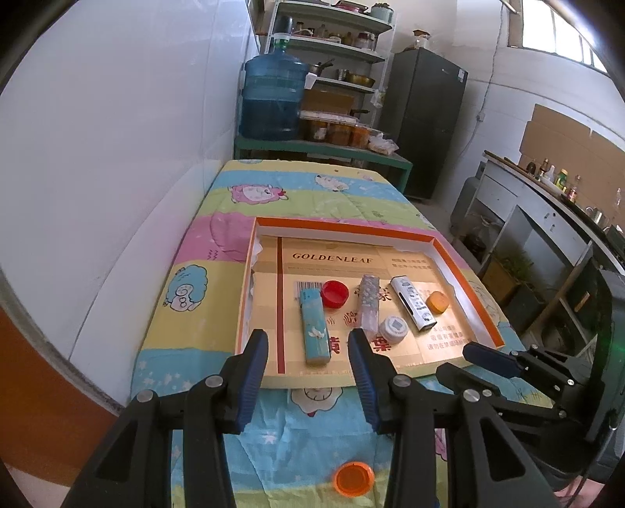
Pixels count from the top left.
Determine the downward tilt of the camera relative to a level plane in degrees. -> 36
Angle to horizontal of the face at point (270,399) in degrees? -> 0
